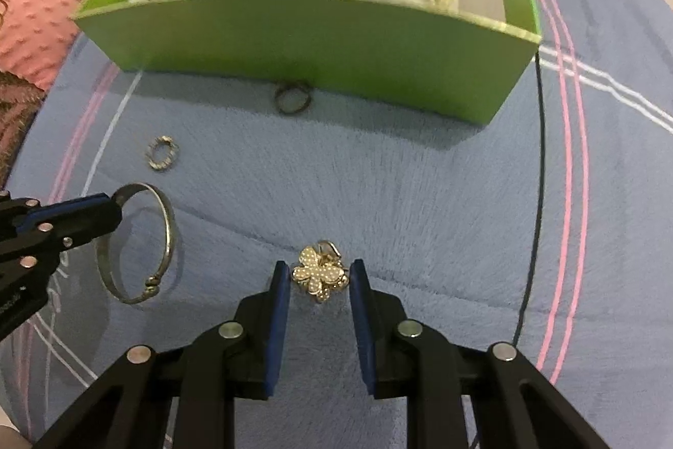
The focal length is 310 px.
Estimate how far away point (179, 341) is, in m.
0.146
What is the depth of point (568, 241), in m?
0.135
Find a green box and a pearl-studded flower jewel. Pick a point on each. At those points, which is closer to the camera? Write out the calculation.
Green box: pixel (306, 46), depth: about 14.2 cm
Pearl-studded flower jewel: pixel (319, 278), depth: about 11.9 cm
Depths: 11.9 < 14.2
Answer: pearl-studded flower jewel
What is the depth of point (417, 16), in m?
0.103
